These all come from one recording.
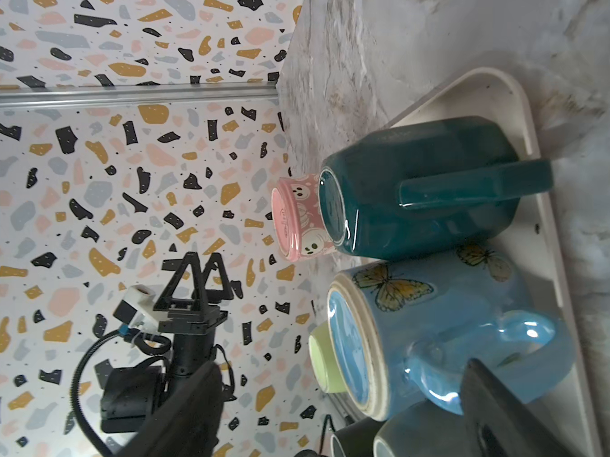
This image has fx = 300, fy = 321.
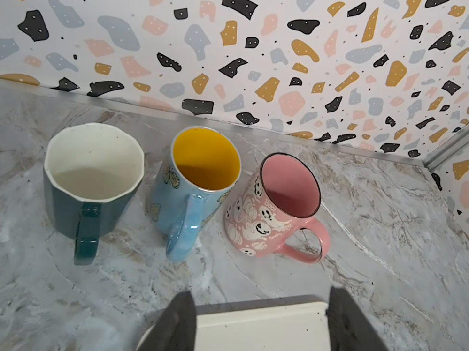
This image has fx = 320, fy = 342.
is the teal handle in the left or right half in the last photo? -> Left.
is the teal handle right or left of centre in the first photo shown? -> Right.
